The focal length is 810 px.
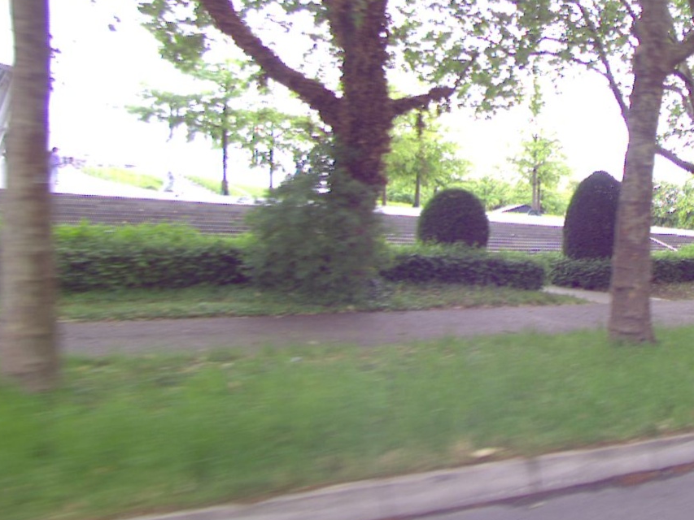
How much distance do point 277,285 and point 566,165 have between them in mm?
46051

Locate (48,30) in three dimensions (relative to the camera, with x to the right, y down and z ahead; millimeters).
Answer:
(-2001, -1516, 5952)

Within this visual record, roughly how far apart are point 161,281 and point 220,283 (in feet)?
3.50

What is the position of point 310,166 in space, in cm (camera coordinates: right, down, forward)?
(-61, -158, 1458)

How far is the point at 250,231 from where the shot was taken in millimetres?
15082

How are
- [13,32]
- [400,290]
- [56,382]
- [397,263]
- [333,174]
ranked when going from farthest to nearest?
1. [397,263]
2. [400,290]
3. [333,174]
4. [56,382]
5. [13,32]

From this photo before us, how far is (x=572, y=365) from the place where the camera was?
26.2ft

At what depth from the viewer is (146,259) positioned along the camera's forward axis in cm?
1480

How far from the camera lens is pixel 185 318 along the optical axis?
12.7 m

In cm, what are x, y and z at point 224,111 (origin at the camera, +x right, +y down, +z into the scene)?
(-594, -713, 4191)

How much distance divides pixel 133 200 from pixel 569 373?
21.6 m

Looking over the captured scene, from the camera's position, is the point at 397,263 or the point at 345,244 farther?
the point at 397,263

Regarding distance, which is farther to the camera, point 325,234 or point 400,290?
point 400,290

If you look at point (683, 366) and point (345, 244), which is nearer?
point (683, 366)

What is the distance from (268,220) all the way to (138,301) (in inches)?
97.5

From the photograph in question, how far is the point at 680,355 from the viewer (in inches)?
323

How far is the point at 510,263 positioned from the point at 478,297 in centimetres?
329

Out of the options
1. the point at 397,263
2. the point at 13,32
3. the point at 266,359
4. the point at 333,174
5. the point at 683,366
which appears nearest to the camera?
the point at 13,32

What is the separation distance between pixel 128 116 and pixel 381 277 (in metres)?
27.8

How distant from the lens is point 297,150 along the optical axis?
14207mm

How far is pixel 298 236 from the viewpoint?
1493cm

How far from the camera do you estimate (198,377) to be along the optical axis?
718 cm

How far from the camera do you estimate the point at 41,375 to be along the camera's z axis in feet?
20.7
